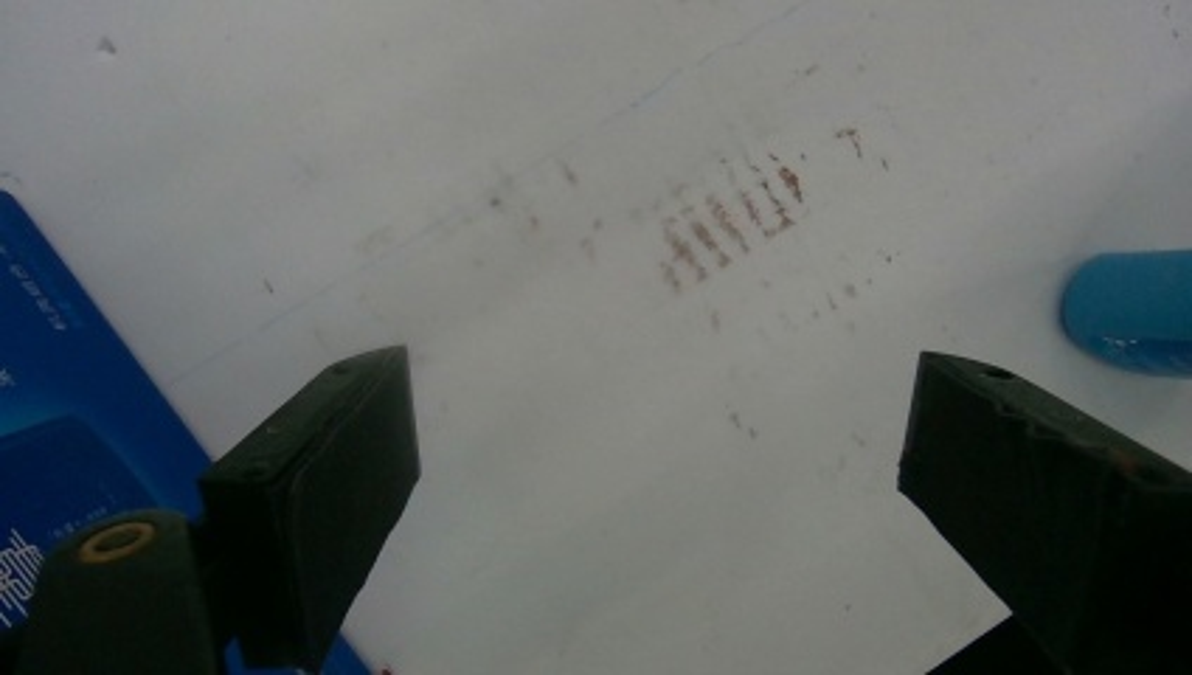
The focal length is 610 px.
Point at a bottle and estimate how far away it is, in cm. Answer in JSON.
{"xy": [1134, 307], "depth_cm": 24.9}
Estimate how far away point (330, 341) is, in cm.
24.1
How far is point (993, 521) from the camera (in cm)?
7.8
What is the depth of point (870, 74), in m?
0.26
